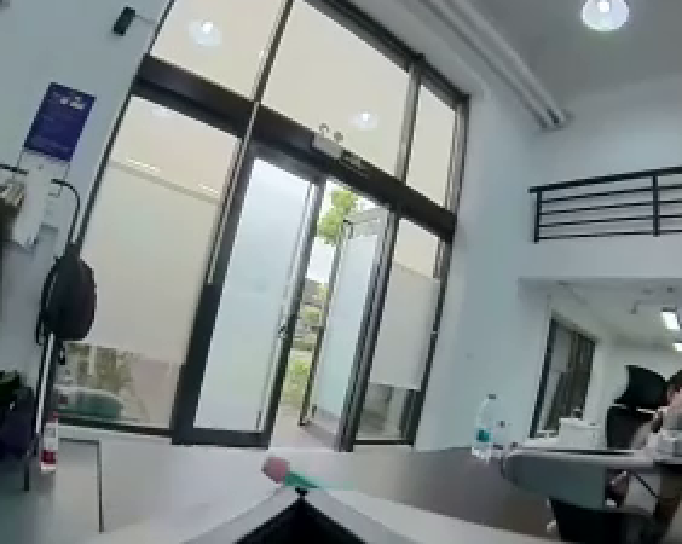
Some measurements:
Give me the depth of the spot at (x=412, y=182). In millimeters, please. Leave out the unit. 3855
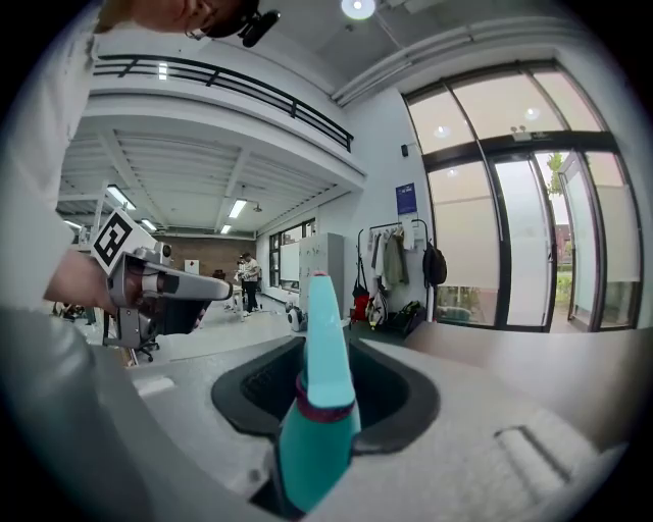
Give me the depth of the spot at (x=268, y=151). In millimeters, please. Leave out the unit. 1497
